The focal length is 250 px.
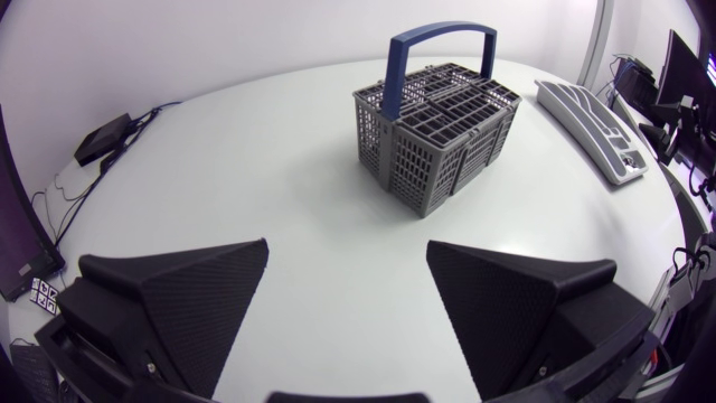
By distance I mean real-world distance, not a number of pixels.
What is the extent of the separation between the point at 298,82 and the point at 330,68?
11.1cm

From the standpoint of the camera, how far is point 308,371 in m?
0.200

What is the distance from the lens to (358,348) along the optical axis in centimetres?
21.5

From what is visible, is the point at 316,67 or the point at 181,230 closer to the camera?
the point at 181,230

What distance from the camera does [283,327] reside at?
0.233 metres

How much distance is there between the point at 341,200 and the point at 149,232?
32.5cm

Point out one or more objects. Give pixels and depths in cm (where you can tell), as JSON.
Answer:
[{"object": "basket", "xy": [435, 141], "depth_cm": 23.0}, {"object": "organizer", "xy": [587, 123]}]

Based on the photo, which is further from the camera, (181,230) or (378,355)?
(181,230)

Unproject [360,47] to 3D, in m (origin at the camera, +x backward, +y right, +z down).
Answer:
(-0.677, 0.039, -0.400)

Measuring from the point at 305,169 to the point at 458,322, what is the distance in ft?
1.126

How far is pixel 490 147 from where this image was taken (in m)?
0.321

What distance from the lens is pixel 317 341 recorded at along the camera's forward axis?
222 mm

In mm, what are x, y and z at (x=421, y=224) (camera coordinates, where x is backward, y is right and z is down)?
(-311, 94, 53)

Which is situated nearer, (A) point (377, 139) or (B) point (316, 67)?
(A) point (377, 139)

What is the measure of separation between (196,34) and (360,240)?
26.59 inches

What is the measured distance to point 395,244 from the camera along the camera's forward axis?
0.967ft

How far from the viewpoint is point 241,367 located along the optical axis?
19.9 centimetres

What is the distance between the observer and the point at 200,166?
41.9cm
